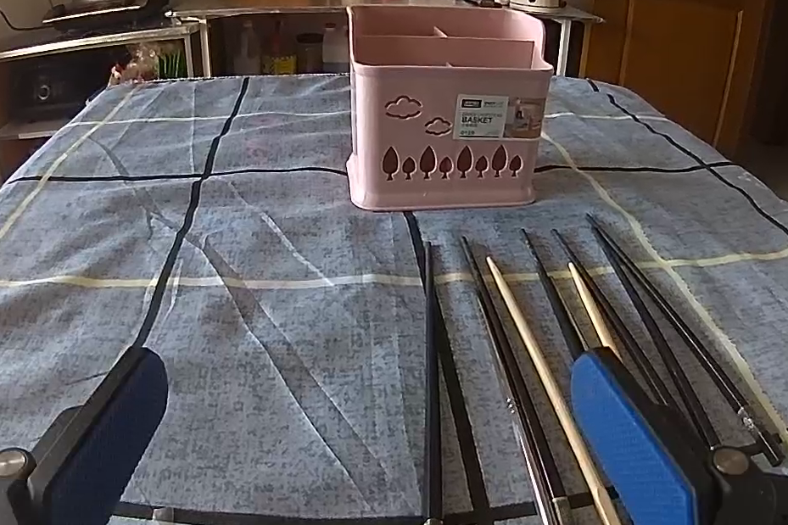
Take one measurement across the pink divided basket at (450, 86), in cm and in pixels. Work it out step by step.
Physical size: about 14.1 cm
Edges: (352, 107), (544, 108)
Size in the image = sqrt((544 - 352)^2 + (108 - 107)^2) = 192 px
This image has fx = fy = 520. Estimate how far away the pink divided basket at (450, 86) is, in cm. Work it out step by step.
Distance = focal length * physical size / size in the image = 520 * 14.1 / 192 = 38.2 cm
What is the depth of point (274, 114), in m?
0.566
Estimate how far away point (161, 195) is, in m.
0.394
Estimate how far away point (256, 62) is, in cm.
162.8
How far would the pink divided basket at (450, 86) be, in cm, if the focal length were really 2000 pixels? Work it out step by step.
Distance = focal length * physical size / size in the image = 2000 * 14.1 / 192 = 146.9 cm
